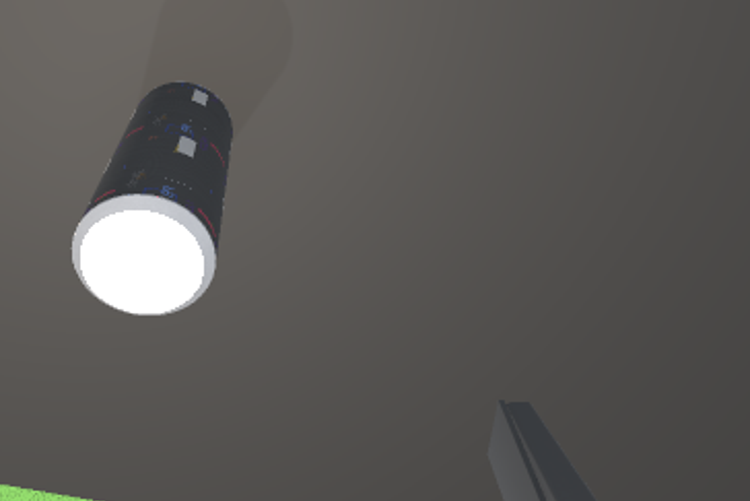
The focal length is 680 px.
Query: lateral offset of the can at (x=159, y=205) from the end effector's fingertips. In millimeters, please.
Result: My estimate is 28 millimeters left.
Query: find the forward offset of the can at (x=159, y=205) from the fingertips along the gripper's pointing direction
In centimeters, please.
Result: 11 centimeters ahead.
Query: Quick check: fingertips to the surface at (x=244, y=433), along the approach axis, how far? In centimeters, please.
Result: Around 24 centimeters to go.
